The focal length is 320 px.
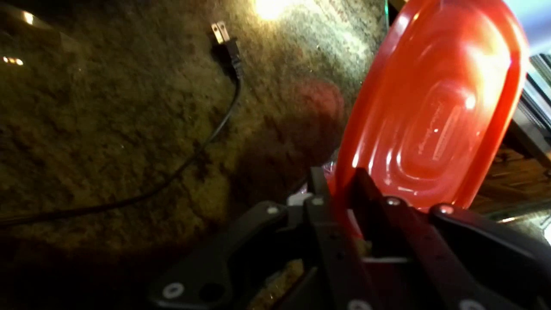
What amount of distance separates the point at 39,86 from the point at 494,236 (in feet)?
1.148

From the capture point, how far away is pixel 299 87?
0.342 metres

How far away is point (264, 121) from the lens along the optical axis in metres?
0.338

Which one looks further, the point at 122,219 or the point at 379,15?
the point at 379,15

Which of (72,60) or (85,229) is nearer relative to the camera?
(72,60)

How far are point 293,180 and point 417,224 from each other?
0.252 metres

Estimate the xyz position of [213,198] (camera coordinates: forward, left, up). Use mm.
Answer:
(336, 68, -45)

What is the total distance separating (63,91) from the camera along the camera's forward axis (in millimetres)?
290

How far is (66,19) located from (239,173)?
0.696 ft

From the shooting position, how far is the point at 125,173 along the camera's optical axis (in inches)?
12.27

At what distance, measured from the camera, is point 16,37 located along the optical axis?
0.905 ft

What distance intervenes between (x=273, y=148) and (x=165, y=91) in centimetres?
12.4

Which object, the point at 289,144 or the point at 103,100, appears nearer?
the point at 103,100

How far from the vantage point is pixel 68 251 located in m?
0.309

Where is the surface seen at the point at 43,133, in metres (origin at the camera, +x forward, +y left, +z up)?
(0.291, 0.215, 0.021)

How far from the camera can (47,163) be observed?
0.966 feet

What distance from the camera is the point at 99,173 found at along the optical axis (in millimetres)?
306
